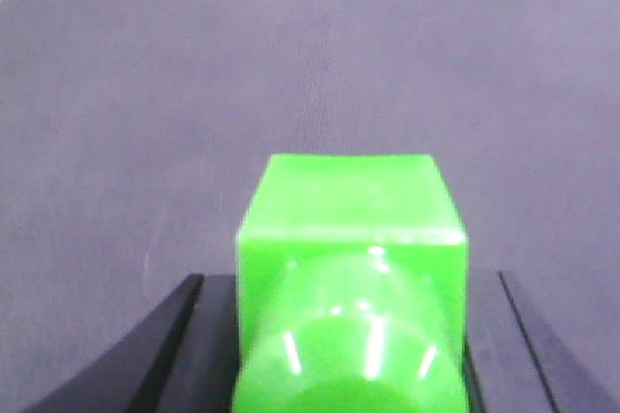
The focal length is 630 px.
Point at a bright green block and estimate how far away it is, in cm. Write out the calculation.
Location: (352, 246)
Edge pixels: (239, 312), (464, 312)
Size in pixels = 464 − 239 = 225 px
True size ≈ 3.2 cm
Depth = focal length × true size ÷ size in pixels = 630 × 3.2 ÷ 225 = 9.0 cm
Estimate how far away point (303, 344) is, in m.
0.080
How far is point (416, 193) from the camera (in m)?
0.105
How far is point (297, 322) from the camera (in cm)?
8.2
